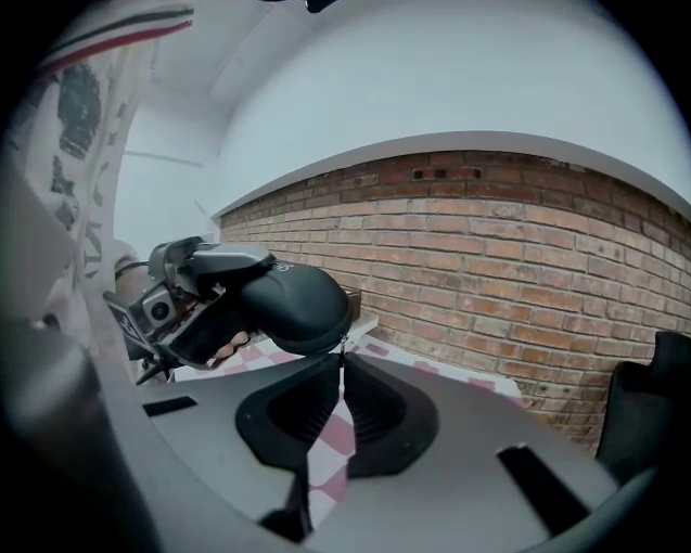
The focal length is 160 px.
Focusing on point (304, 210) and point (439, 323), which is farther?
point (304, 210)

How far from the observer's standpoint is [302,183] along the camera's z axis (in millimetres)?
827

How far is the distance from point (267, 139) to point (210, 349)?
47.73 inches

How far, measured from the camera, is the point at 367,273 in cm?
62.2

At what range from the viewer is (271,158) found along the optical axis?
0.761m

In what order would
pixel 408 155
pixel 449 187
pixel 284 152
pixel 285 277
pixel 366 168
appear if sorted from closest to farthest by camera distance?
pixel 285 277 < pixel 449 187 < pixel 408 155 < pixel 366 168 < pixel 284 152

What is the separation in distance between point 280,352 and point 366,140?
0.721 meters

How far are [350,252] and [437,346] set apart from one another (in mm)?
471

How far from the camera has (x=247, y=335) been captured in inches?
6.28

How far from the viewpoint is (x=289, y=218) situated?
0.900m

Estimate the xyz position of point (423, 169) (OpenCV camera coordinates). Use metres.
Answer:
(0.266, -0.365, 0.471)

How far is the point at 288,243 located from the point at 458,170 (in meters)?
0.866

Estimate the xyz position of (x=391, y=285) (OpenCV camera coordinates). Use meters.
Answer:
(0.161, 0.033, 0.568)

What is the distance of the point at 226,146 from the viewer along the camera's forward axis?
144.9 cm

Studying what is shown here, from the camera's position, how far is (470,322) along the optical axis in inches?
16.46

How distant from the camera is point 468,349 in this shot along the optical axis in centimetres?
41.8

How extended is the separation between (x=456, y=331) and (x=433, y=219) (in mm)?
361

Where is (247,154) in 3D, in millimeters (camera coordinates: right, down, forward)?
(-751, -934, 978)

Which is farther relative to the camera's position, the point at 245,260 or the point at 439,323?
the point at 439,323

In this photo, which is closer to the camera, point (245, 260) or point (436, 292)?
point (245, 260)

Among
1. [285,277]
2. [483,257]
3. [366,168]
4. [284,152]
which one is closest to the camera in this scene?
[285,277]

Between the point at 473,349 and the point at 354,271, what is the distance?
19.81 inches

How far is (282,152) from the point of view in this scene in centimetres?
69.8
